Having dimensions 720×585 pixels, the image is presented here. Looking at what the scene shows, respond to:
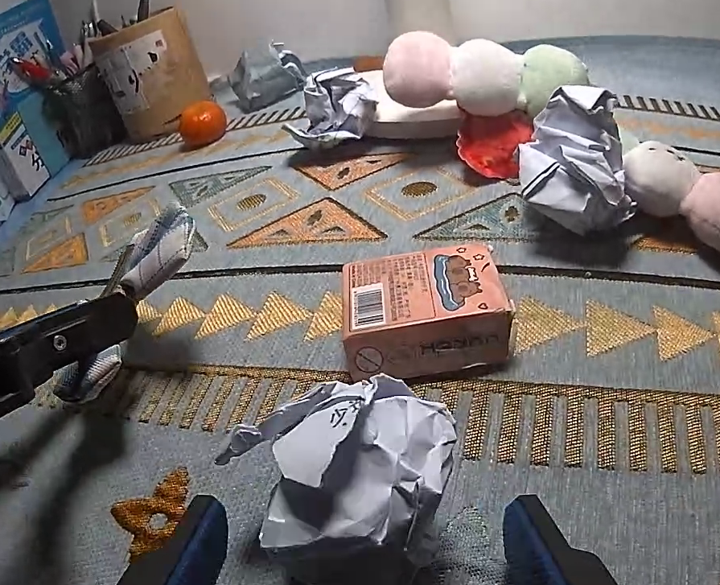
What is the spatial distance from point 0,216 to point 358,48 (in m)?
0.408

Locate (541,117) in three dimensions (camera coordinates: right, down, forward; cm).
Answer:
(7.9, -8.0, 20.1)

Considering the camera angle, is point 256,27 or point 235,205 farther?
point 256,27

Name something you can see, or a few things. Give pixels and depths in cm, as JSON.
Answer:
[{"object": "crumpled paper ball", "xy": [360, 501], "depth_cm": 9.5}, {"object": "small orange carton", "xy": [429, 308], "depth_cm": 16.3}]

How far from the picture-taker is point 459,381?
16.4 cm

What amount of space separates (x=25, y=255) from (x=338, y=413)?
1.196ft

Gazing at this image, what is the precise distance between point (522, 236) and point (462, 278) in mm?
60

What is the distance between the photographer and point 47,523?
15.2 centimetres

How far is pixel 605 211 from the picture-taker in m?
0.183

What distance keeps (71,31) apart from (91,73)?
9.8 cm

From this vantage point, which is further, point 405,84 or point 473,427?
point 405,84

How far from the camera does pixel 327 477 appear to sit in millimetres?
98

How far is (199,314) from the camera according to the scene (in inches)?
8.74

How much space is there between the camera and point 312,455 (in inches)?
3.87

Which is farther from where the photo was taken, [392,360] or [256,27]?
[256,27]

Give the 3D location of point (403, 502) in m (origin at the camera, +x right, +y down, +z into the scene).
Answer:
(0.009, 0.043, 0.095)

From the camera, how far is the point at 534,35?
381 mm

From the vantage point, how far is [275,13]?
0.425 meters
